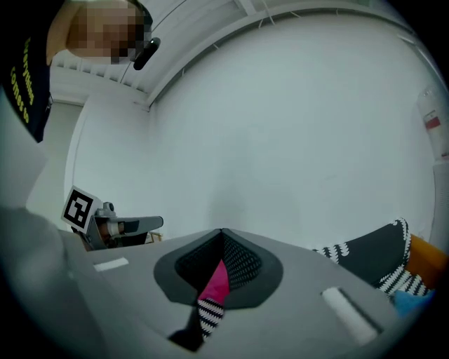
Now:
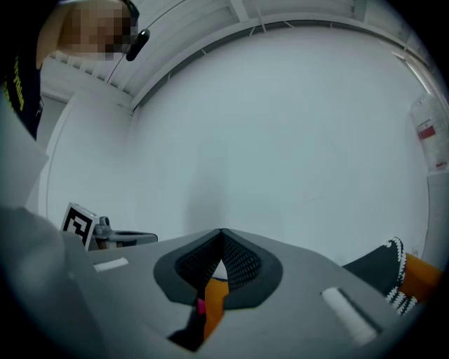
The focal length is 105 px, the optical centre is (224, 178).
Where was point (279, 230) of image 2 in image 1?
[301, 205]
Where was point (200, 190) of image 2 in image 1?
[230, 174]
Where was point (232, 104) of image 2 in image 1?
[255, 97]
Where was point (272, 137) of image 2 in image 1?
[293, 127]
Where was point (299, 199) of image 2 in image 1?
[317, 179]
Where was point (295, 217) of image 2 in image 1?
[314, 194]
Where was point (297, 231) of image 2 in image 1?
[315, 206]
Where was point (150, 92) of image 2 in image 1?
[164, 88]
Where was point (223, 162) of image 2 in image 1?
[251, 149]
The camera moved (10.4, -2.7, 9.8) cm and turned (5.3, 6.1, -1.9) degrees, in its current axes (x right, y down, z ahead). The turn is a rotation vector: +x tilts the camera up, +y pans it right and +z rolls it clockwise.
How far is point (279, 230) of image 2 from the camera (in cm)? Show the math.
In image 1: (301, 205)
Lens distortion: too large to triangulate
Depth by eye: about 40.0 cm
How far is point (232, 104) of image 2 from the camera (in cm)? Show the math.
In image 1: (255, 97)
Lens distortion: too large to triangulate
Depth by eye: about 55.7 cm
